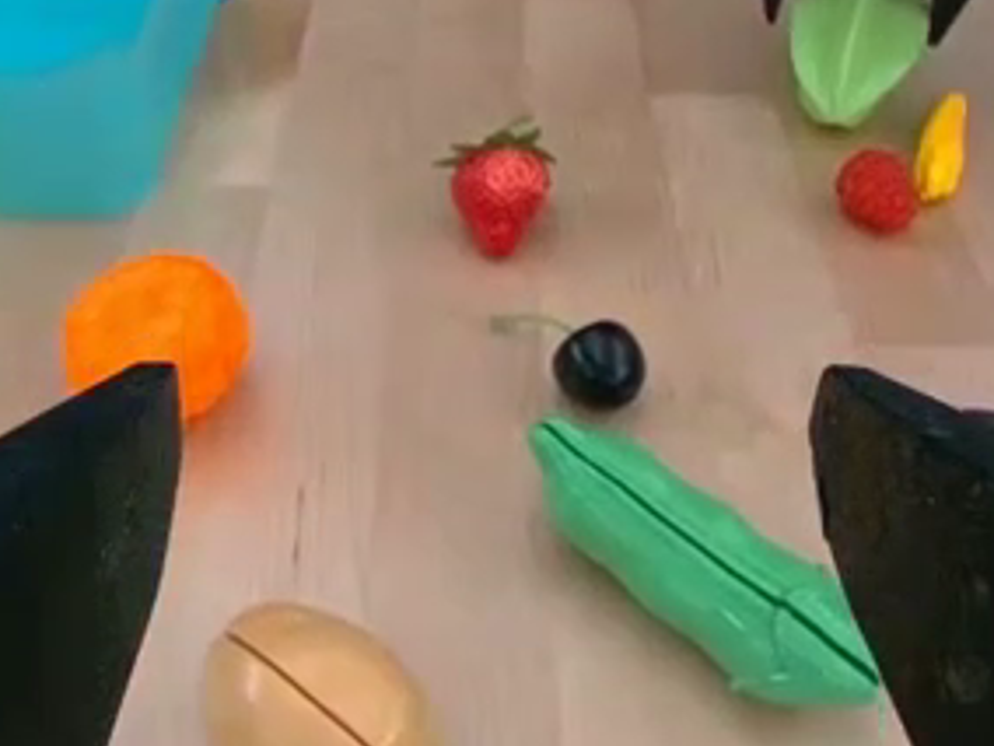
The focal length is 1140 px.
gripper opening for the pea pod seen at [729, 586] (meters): 0.029
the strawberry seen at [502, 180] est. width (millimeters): 30
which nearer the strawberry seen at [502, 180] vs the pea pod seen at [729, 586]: pea pod
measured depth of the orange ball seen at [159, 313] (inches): 12.0
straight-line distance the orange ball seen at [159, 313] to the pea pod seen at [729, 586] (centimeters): 15.7
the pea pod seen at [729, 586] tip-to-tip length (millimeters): 85
